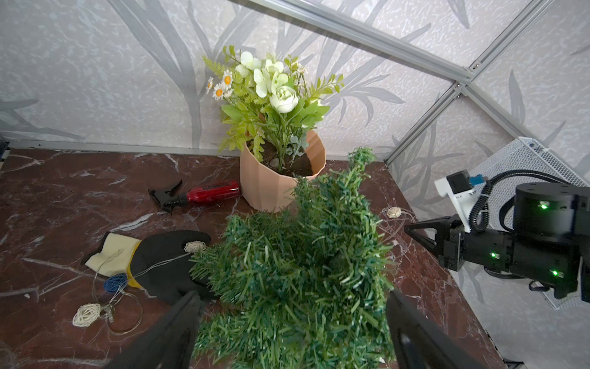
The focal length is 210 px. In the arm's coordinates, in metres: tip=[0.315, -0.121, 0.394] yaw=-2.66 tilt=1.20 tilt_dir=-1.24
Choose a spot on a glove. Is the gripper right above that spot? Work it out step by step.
Glove: pixel (157, 249)
Where the gripper would land: (241, 336)
Offset right in the image ≈ -0.148 m
Offset up in the image ≈ 0.146 m
Image right, in the arm's axes = (cos(yaw), sin(yaw)) = (cos(-2.66), sin(-2.66)) = (-0.886, -0.463)
Image up, in the arm's axes = (-sin(yaw), cos(yaw)) = (0.463, -0.886)
Move = offset right * image right + offset up * image up = -0.148 * (-0.886, -0.463) + 0.146 * (0.463, -0.886) = (0.199, -0.061) m
New position = tip + move = (0.315, -0.121) + (0.199, -0.061) = (0.514, -0.182) m
Length of the move = sqrt(0.199^2 + (-0.061)^2) = 0.208 m
Lined up (within 0.02 m)? 0.208 >= 0.02, so no
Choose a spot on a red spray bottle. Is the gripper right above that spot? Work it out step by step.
Red spray bottle: pixel (210, 193)
Where the gripper would land: (241, 336)
Offset right in the image ≈ -0.083 m
Offset up in the image ≈ 0.279 m
Image right, in the arm's axes = (cos(yaw), sin(yaw)) = (cos(-2.66), sin(-2.66)) = (-0.886, -0.463)
Image up, in the arm's axes = (-sin(yaw), cos(yaw)) = (0.463, -0.886)
Move = offset right * image right + offset up * image up = -0.083 * (-0.886, -0.463) + 0.279 * (0.463, -0.886) = (0.203, -0.209) m
New position = tip + move = (0.315, -0.121) + (0.203, -0.209) = (0.518, -0.330) m
Length of the move = sqrt(0.203^2 + (-0.209)^2) = 0.291 m
Lined up (within 0.02 m)? 0.291 >= 0.02, so no
